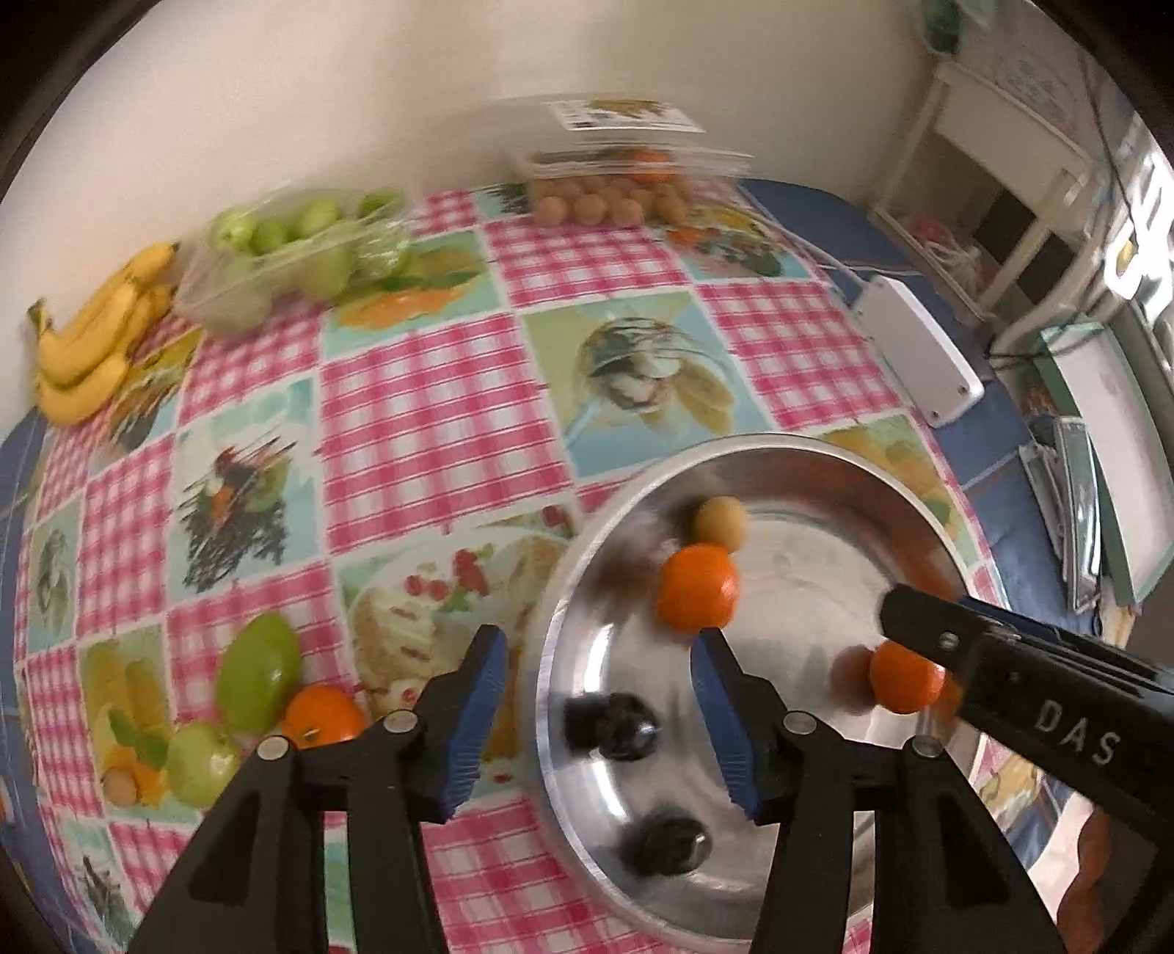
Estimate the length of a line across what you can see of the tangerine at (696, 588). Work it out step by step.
Actual size ≈ 3.1 cm
Edge pixels: (659, 584), (739, 594)
Size in pixels = √((739 − 659)² + (594 − 584)²) = 81 px
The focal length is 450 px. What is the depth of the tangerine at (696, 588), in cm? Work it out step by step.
Distance = focal length × actual size ÷ size in pixels = 450 × 3.1 ÷ 81 = 17.2 cm
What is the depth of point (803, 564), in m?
0.205
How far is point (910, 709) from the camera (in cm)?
15.6
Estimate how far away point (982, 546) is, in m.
0.222
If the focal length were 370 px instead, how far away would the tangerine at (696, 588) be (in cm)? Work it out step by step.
Distance = focal length × actual size ÷ size in pixels = 370 × 3.1 ÷ 81 = 14.2 cm
